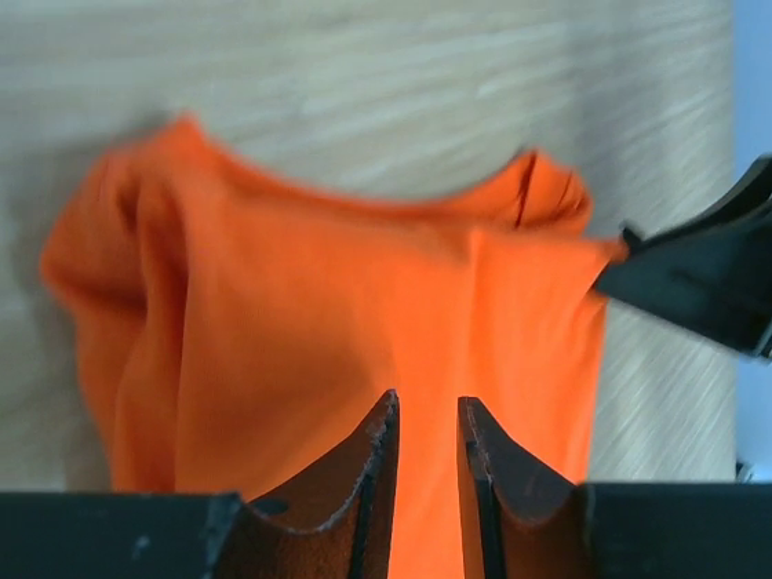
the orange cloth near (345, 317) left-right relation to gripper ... left
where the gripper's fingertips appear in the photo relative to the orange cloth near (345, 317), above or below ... below
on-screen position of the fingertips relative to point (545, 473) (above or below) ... above
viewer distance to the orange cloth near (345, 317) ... 6.7 inches
